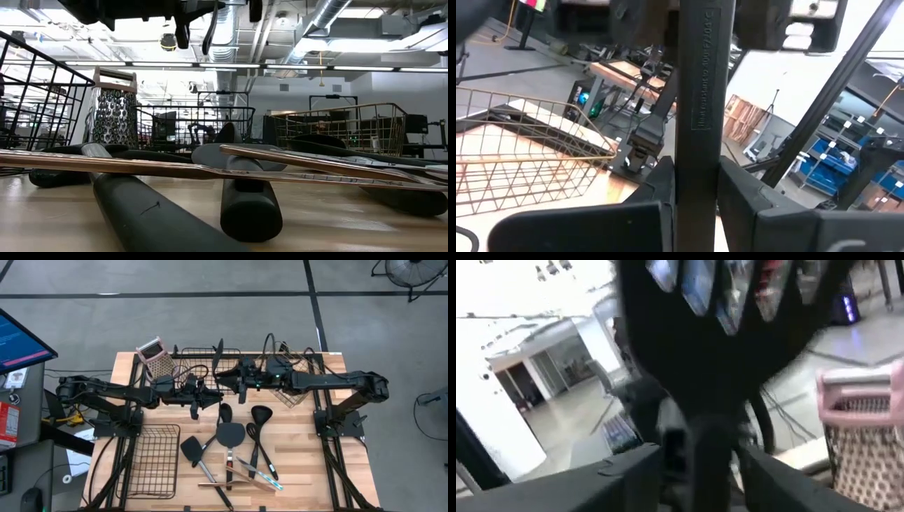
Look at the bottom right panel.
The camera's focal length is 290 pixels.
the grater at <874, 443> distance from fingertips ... 39.4 centimeters.
